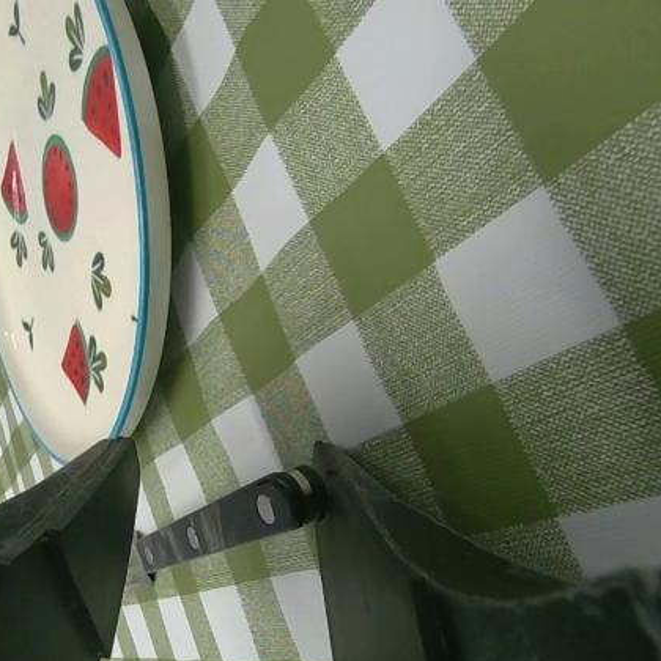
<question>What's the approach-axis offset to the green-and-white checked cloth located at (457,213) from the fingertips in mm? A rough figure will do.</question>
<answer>~11 millimeters</answer>
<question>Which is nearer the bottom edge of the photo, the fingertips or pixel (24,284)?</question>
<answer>the fingertips</answer>
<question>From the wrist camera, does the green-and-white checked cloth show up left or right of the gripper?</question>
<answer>right</answer>
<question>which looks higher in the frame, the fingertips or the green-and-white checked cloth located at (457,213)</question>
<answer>the green-and-white checked cloth located at (457,213)</answer>
